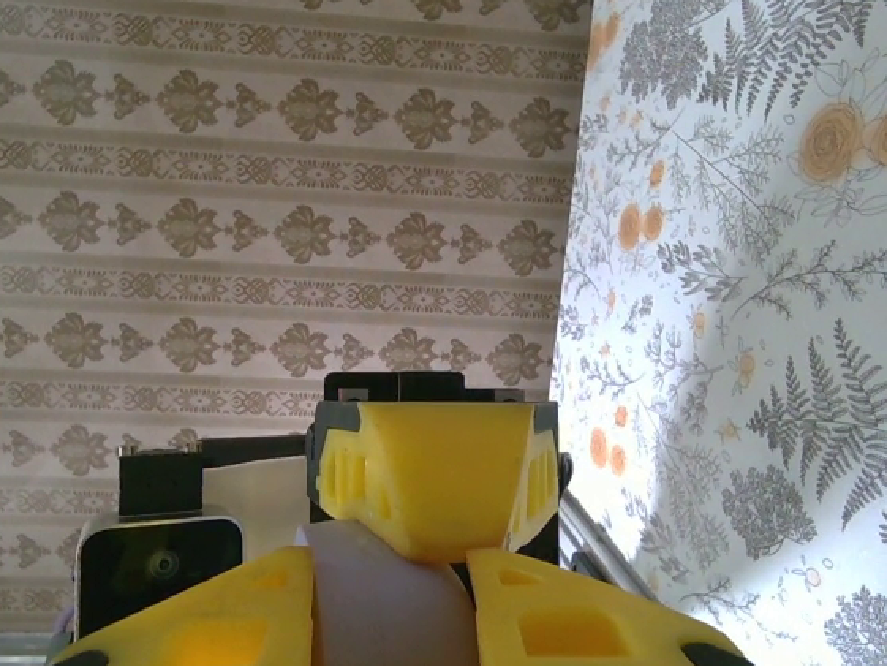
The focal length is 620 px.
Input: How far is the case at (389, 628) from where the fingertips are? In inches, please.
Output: about 0.5 inches
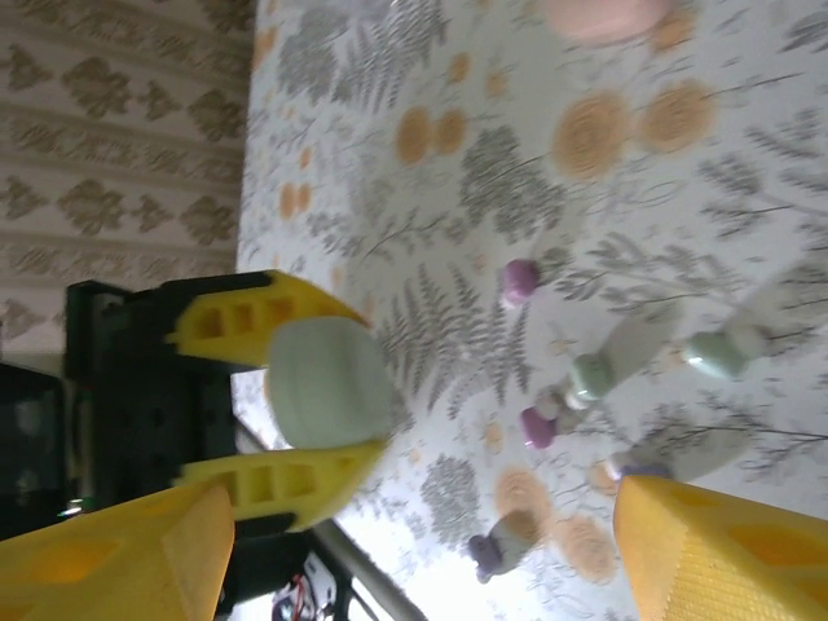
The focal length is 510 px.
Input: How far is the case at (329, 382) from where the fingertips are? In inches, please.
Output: about 2.6 inches
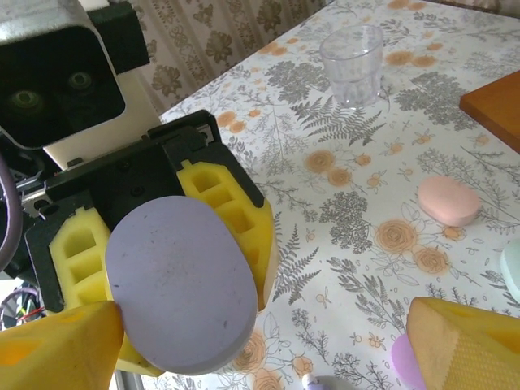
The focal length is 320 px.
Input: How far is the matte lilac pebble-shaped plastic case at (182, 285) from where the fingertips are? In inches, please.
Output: about 1.1 inches
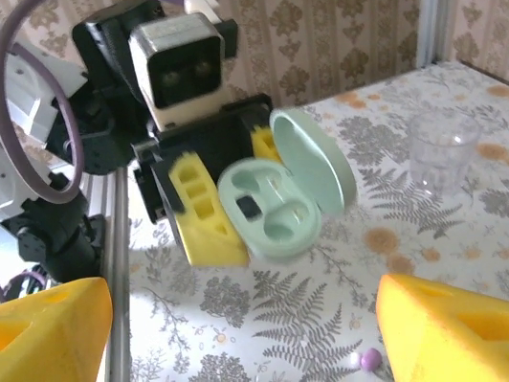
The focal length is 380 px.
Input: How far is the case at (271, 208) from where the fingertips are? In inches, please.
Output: about 3.3 inches
